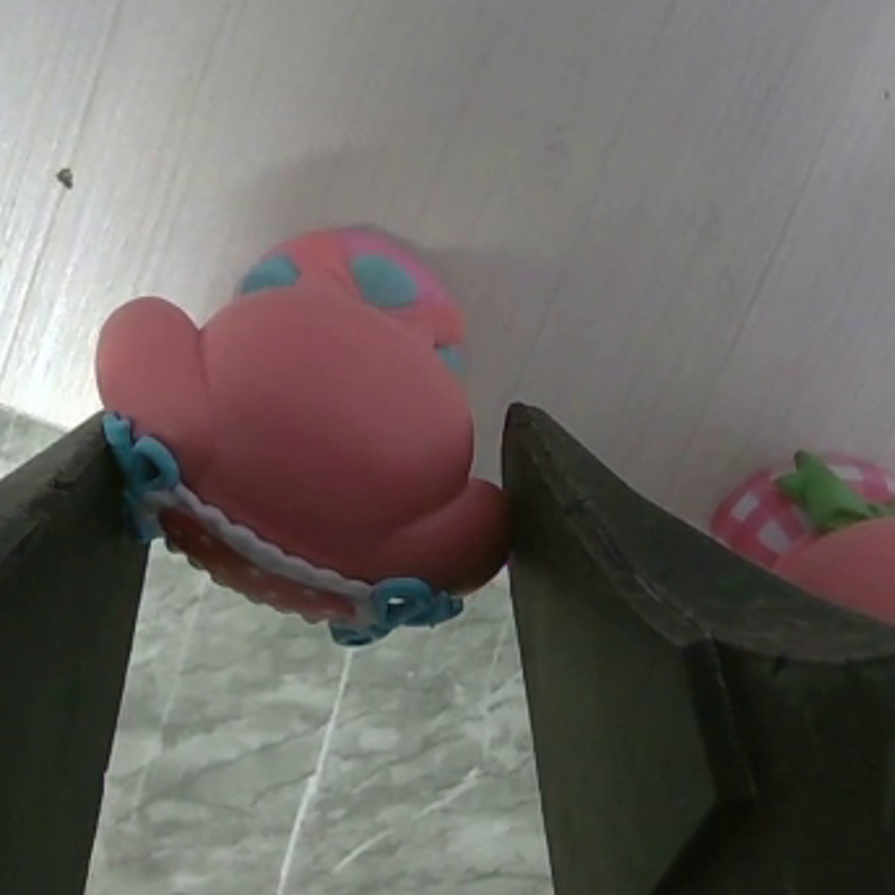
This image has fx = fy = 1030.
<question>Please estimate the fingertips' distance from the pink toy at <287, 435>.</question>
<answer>approx. 3.4 centimetres</answer>
